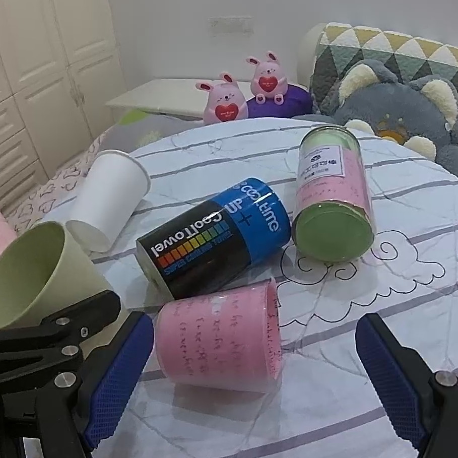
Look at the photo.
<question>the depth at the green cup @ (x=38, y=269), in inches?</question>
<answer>6.3</answer>
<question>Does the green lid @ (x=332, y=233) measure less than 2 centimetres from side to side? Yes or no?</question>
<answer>No.</answer>
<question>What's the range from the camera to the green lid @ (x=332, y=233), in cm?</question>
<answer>22.8</answer>
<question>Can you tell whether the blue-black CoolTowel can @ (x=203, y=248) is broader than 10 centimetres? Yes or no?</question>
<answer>No.</answer>
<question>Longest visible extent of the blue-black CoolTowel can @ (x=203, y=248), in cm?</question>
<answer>10.9</answer>
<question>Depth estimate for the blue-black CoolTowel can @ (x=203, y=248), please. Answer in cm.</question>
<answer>20.6</answer>
